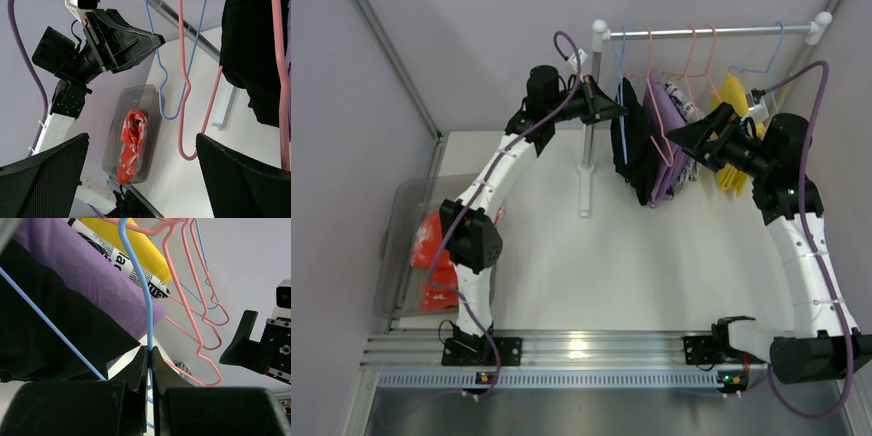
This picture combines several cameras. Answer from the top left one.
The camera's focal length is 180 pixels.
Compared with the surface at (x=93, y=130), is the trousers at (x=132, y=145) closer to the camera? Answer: Yep
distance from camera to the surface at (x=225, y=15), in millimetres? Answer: 268 millimetres
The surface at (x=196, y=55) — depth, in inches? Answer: 27.7 inches
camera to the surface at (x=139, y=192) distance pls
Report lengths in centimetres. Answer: 74.3 centimetres
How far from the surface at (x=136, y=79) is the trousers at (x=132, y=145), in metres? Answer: 0.411 metres
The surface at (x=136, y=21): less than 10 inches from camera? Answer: Nope
